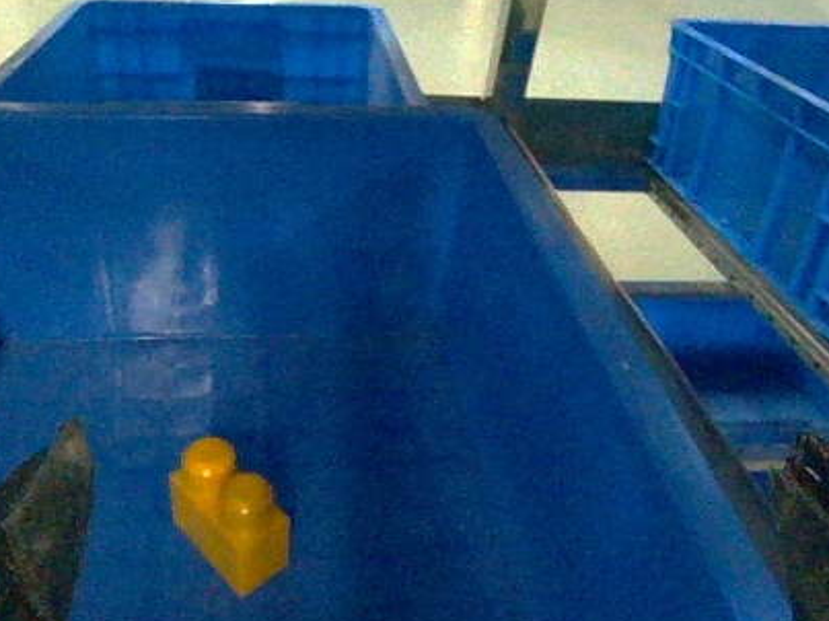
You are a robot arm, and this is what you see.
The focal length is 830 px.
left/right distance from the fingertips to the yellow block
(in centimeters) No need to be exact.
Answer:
7 cm to the left
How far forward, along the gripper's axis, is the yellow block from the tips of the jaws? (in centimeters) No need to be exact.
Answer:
21 cm
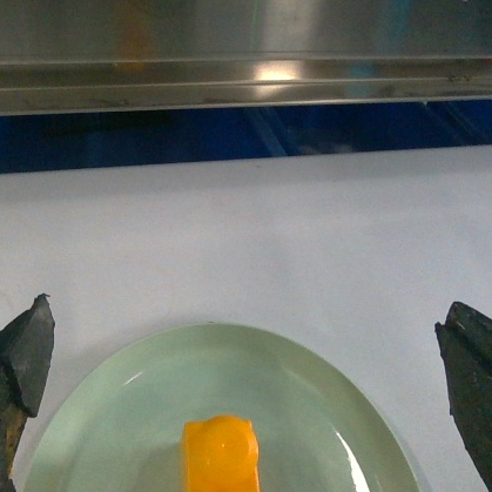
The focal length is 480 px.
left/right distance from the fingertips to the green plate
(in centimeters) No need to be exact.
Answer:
5 cm to the left
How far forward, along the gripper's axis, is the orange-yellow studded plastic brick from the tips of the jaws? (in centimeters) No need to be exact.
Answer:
4 cm
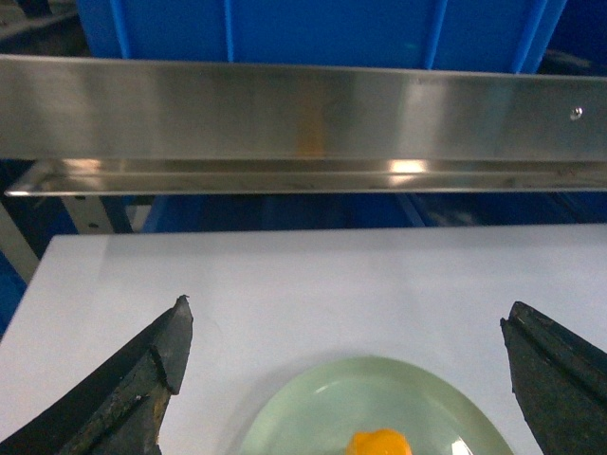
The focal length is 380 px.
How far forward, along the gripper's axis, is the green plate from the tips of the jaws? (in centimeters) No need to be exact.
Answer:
10 cm
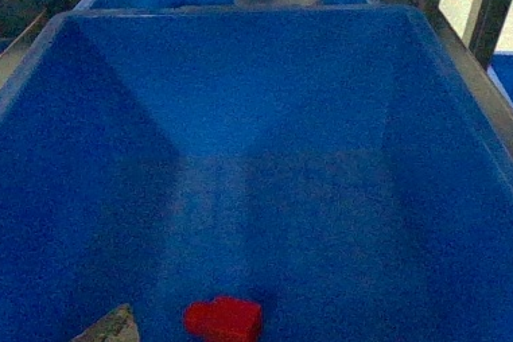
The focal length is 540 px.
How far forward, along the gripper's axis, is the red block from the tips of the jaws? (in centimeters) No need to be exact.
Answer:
23 cm
